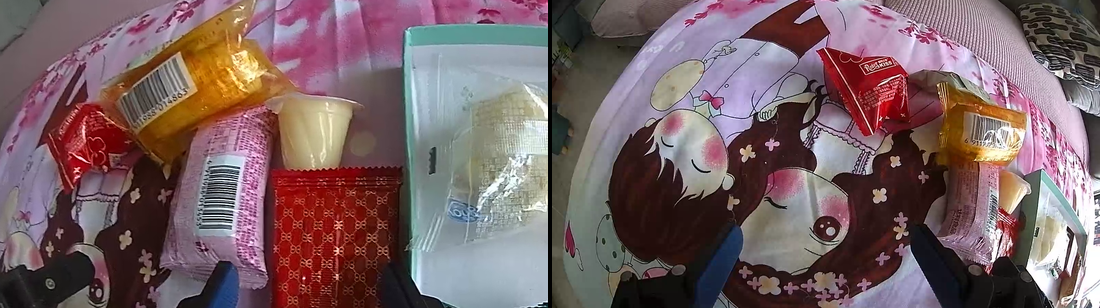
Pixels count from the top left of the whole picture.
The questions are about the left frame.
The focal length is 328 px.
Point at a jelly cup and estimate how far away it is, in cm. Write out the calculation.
Location: (314, 137)
Opposite edges: (314, 95), (314, 170)
Apparent size = 170 − 95 = 75 px
Physical size ≈ 3.5 cm
Distance from the camera = focal length × physical size ÷ apparent size = 328 × 3.5 ÷ 75 = 15.3 cm
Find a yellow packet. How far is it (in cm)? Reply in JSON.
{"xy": [196, 89], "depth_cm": 15.0}
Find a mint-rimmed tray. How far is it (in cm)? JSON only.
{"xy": [412, 125], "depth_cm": 13.5}
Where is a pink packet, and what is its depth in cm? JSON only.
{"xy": [220, 200], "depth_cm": 14.4}
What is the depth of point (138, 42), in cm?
27.9
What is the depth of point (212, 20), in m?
0.147
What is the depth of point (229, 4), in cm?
25.4
